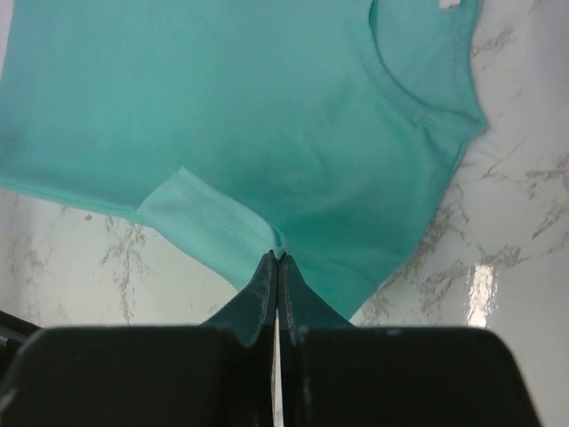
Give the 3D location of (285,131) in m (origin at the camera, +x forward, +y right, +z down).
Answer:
(0.283, 0.002, -0.068)

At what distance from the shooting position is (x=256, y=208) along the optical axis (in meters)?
0.29

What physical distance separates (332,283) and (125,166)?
0.819ft

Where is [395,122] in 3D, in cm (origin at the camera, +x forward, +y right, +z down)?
(24.8, 8.0, -6.6)

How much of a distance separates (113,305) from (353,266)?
0.861ft

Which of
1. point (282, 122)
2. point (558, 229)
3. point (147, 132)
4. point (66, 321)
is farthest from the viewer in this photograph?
point (66, 321)

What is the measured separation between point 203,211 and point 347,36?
17.6 cm

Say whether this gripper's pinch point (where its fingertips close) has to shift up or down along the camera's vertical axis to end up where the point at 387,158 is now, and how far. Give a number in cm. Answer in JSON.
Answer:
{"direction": "up", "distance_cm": 6.0}

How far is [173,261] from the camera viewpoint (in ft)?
1.08

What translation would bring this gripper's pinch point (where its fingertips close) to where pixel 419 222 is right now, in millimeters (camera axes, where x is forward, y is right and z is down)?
(88, 95, -15)

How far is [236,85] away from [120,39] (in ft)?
0.57

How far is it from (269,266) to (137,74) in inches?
12.77

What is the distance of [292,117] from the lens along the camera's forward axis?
28.2 centimetres

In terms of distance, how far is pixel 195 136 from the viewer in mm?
324

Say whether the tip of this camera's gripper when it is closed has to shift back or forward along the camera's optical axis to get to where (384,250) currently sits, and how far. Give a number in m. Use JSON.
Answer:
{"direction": "forward", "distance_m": 0.093}

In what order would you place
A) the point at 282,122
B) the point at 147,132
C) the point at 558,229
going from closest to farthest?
the point at 558,229 < the point at 282,122 < the point at 147,132

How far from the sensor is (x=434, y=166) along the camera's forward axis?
234 mm

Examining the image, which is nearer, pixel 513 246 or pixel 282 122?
pixel 513 246

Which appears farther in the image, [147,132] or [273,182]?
[147,132]

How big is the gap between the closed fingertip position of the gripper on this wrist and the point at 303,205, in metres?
0.12

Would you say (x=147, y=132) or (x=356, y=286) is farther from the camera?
(x=147, y=132)

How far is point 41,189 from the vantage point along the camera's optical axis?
40.2 centimetres

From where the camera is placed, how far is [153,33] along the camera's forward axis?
35.9cm

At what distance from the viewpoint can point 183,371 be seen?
3.2 centimetres

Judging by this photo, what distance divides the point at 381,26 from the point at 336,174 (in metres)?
0.12

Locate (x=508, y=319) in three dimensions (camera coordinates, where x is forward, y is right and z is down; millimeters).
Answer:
(214, 140, 66)

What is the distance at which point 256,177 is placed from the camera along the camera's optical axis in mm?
293
